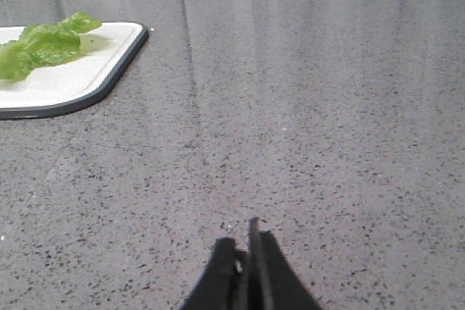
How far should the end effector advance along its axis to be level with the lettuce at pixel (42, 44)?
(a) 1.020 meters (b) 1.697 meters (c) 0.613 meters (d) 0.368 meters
d
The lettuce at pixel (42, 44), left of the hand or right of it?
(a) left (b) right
a
